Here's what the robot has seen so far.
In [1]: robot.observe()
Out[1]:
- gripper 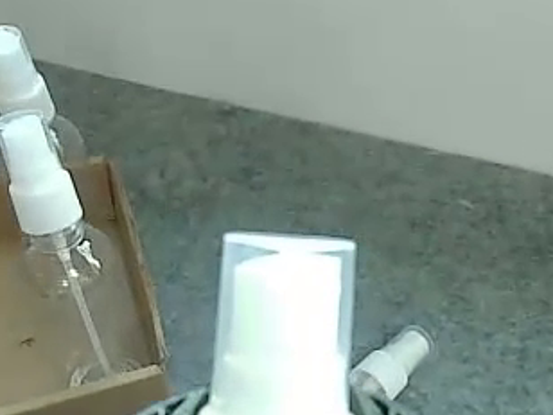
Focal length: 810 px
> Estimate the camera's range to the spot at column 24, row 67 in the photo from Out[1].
13.7 in.
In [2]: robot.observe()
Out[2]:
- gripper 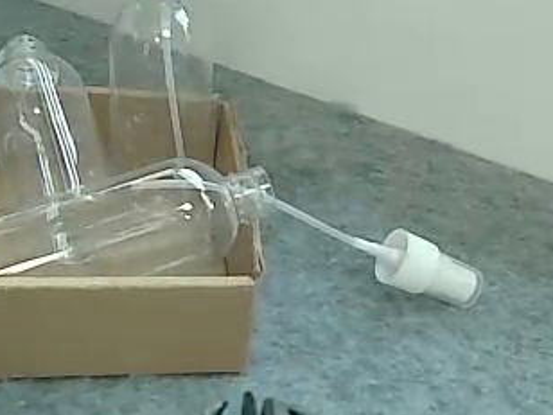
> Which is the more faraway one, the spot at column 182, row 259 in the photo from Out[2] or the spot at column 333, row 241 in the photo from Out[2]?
The spot at column 333, row 241 in the photo from Out[2].
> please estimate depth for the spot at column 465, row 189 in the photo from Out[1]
18.8 in.
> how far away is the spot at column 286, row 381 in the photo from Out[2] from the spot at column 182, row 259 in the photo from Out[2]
2.2 in.
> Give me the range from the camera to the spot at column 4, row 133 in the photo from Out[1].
11.5 in.
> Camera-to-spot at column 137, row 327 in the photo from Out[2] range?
10.4 in.
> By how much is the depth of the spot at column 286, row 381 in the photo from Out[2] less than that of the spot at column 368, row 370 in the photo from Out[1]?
2.9 in.
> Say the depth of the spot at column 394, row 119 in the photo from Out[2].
18.9 in.
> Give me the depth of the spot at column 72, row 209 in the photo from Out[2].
11.3 in.
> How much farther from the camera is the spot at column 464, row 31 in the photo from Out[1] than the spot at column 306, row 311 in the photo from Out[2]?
5.2 in.
